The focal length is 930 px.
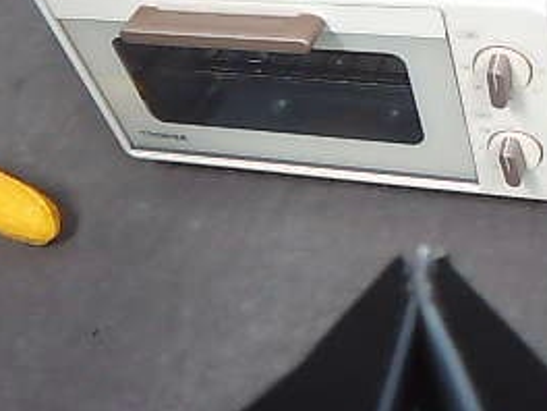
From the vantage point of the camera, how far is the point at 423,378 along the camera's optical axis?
0.378ft

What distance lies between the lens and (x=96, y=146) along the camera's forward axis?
84.4 centimetres

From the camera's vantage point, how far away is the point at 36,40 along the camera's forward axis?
3.195ft

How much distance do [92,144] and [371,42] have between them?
348 millimetres

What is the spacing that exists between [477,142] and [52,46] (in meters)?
0.505

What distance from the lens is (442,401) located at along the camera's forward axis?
4.08 inches

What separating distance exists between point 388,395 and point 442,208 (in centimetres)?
61.1

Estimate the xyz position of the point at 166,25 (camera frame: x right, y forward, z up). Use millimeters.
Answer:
(-69, 615, 116)

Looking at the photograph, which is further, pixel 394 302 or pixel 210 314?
pixel 210 314

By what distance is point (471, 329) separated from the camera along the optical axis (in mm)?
104

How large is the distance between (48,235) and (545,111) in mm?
405

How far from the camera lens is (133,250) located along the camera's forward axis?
2.474ft

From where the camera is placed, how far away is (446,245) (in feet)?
2.207

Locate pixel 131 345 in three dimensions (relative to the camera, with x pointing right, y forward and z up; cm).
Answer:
(-9.7, 69.7, -9.6)

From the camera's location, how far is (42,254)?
779 millimetres

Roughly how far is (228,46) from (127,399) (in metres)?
0.248

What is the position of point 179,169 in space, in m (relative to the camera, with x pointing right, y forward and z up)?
(-0.077, 0.799, 0.031)

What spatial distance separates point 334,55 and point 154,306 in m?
0.236

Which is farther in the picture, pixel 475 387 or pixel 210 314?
pixel 210 314

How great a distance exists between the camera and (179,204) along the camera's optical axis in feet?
2.534
